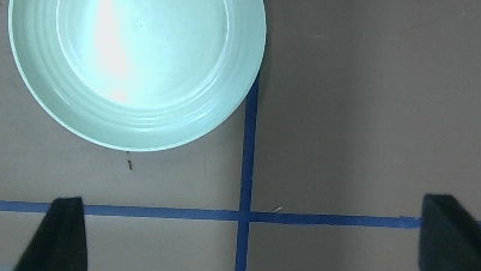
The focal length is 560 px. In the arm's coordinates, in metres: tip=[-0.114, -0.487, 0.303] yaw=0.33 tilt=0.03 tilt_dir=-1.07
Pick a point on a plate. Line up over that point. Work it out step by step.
Plate: pixel (137, 18)
Where the gripper would land: (232, 36)
Offset right in the picture: about -0.076 m
Offset up in the picture: about 0.015 m
Picture right, in the arm's axes = (cos(yaw), sin(yaw)) = (cos(0.33), sin(0.33)) = (0.946, 0.324)
Picture up, in the arm's axes = (-sin(yaw), cos(yaw)) = (-0.324, 0.946)
Move = offset right * picture right + offset up * picture up = -0.076 * (0.946, 0.324) + 0.015 * (-0.324, 0.946) = (-0.077, -0.010) m
New position = tip + move = (-0.114, -0.487) + (-0.077, -0.010) = (-0.191, -0.497) m
Distance to move = sqrt((-0.077)^2 + (-0.010)^2) = 0.078 m
Lined up already (within 0.02 m)? 0.078 >= 0.02, so no
